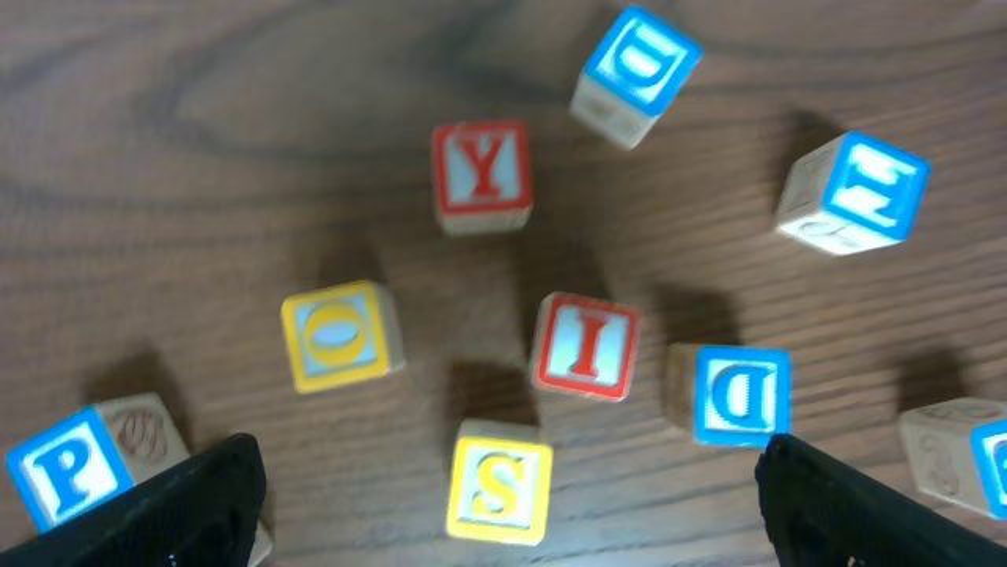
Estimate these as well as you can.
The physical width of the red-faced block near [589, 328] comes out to 3cm.
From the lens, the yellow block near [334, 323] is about 16cm away.
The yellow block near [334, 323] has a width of 3cm.
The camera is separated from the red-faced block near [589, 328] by 16cm.
